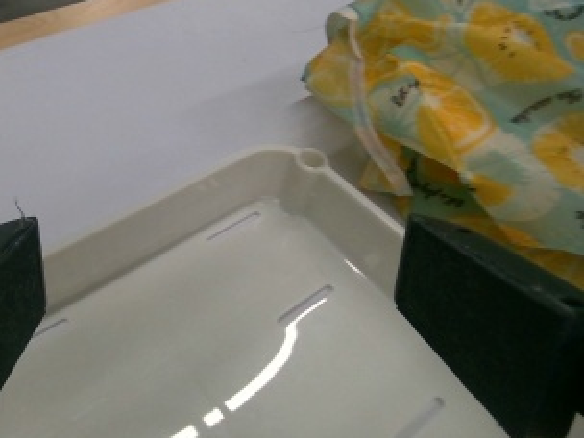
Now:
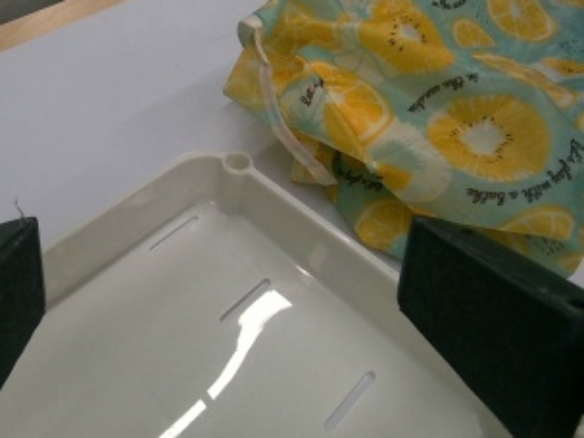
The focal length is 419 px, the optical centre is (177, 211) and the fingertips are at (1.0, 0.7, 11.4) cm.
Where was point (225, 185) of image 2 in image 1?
[295, 182]
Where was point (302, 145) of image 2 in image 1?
[385, 148]
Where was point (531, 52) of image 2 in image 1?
out of view
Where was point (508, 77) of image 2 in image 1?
out of view
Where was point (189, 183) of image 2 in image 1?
[255, 177]
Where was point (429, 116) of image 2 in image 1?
[535, 129]
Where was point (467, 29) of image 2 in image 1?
[581, 44]
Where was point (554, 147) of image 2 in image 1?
out of view
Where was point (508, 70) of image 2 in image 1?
out of view
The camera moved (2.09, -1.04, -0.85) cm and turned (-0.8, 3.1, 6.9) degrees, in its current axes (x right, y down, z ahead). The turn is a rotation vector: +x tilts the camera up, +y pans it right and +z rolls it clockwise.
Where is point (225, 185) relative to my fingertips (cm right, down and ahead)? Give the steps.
Same point in image 1: (295, 182)
Lens distortion: small
With the camera's turn undone = (295, 182) rotated by (0.8, -3.1, -6.9) degrees = (266, 164)
Parallax in x = 266 − 225 = 41 px
Pixels from centre = 266 − 177 = 89 px
Depth = (focal length × move right − pixels from centre × move ahead) ÷ parallax = (419 × 2.09 − 89 × (-0.85)) ÷ 41 = (875.71 − (-75.65)) ÷ 41 = 951.36 ÷ 41 = 23.2 cm
Right of the camera = (x − centre x) × depth ÷ focal length = (225 − 177) × 23.2 ÷ 419 = 2.7 cm
Down from the camera = (y − centre y) × depth ÷ focal length = (185 − 211) × 23.2 ÷ 419 = -1.4 cm
From the fingertips = (right, down, depth) − fingertips = (2.7, -1.4, 23.2) − (1.0, 0.7, 11.4) = (1.7, -2.1, 11.8) cm
Between the fingers? no
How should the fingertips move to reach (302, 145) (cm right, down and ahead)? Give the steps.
Same point in image 1: (385, 148)
Lens distortion: small
With the camera's turn undone = (385, 148) rotated by (0.8, -3.1, -6.9) degrees = (349, 121)
Parallax in x = 349 − 302 = 47 px
Pixels from centre = 349 − 177 = 172 px
Depth = (focal length × move right − pixels from centre × move ahead) ÷ parallax = (419 × 2.09 − 172 × (-0.85)) ÷ 47 = (875.71 − (-146.2)) ÷ 47 = 1021.91 ÷ 47 = 21.7 cm
Right of the camera = (x − centre x) × depth ÷ focal length = (302 − 177) × 21.7 ÷ 419 = 6.5 cm
Down from the camera = (y − centre y) × depth ÷ focal length = (145 − 211) × 21.7 ÷ 419 = -3.4 cm
From the fingertips = (right, down, depth) − fingertips = (6.5, -3.4, 21.7) − (1.0, 0.7, 11.4) = (5.5, -4.1, 10.3) cm
Between the fingers? no
